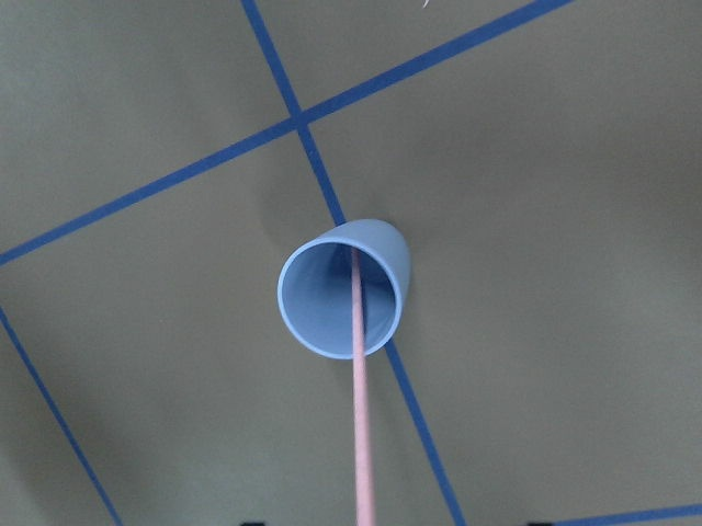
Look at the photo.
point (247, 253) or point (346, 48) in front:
point (346, 48)
